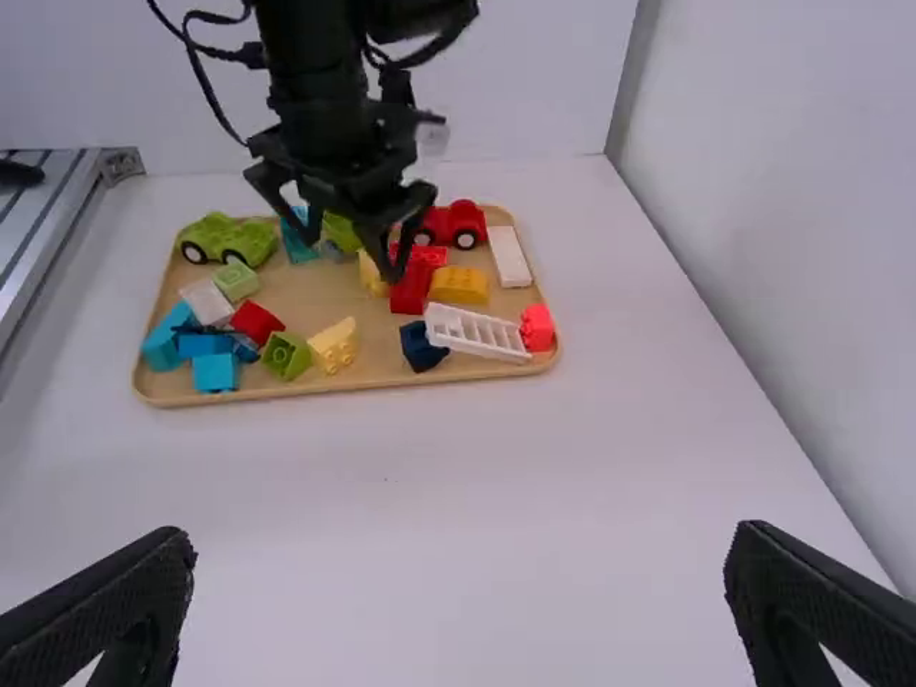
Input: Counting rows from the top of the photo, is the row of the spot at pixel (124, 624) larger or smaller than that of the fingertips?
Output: Larger.
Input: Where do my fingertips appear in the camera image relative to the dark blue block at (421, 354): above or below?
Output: Below.
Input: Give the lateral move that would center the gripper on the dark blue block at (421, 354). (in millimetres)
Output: Left: 36 millimetres.
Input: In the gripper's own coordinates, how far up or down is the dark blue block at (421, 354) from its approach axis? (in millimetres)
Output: Down: 143 millimetres.
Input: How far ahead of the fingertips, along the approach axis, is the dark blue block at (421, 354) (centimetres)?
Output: 36.7 centimetres.
